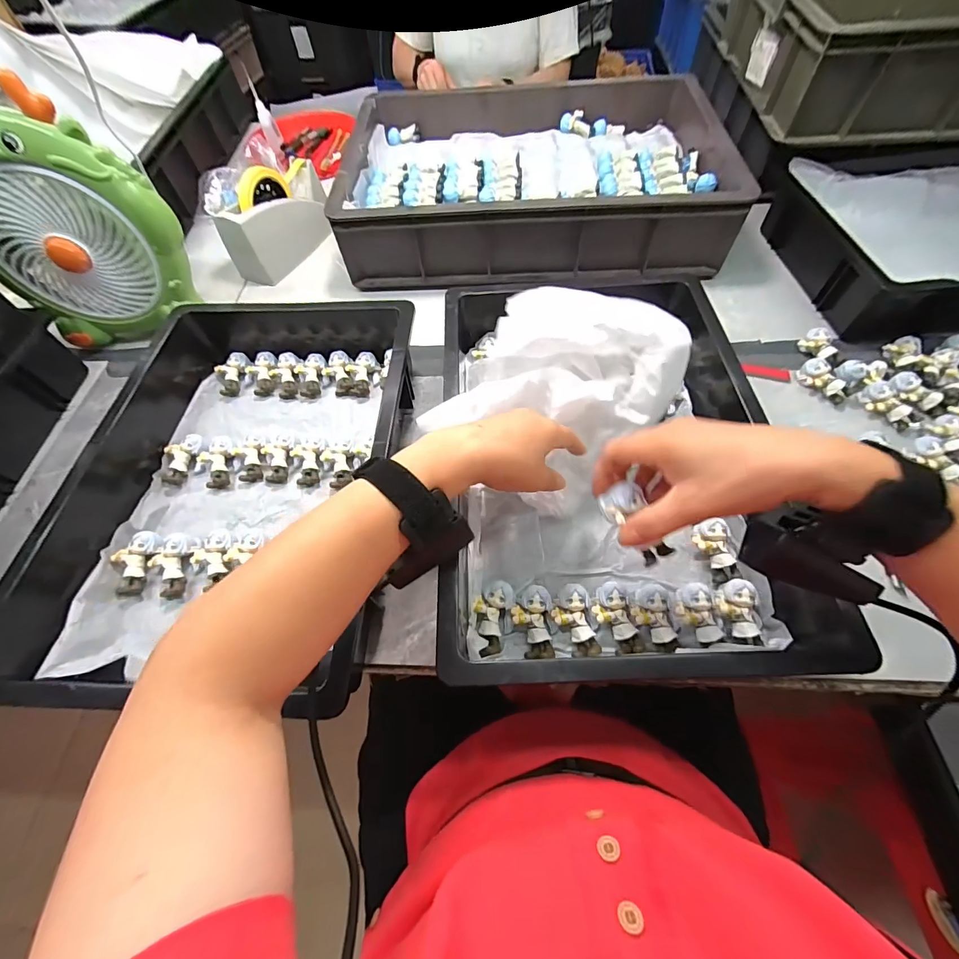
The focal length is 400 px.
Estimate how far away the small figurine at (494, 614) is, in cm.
38.7
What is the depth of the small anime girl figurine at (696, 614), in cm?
38.0
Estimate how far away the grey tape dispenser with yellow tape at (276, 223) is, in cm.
68.6
